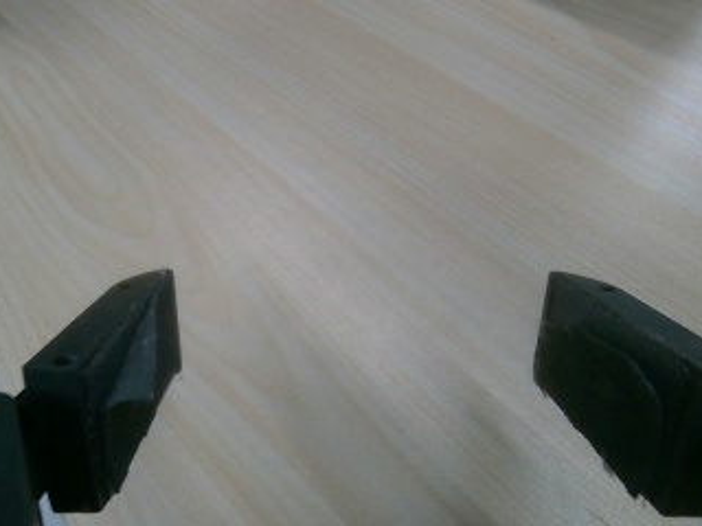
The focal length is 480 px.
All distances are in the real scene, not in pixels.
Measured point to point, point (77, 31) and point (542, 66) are 21 centimetres apart.
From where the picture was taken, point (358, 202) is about 16 centimetres away.
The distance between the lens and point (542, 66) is 19 centimetres.
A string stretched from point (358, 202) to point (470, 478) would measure 9 centimetres.
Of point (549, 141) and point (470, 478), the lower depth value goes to point (470, 478).
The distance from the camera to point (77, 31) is 22 centimetres.
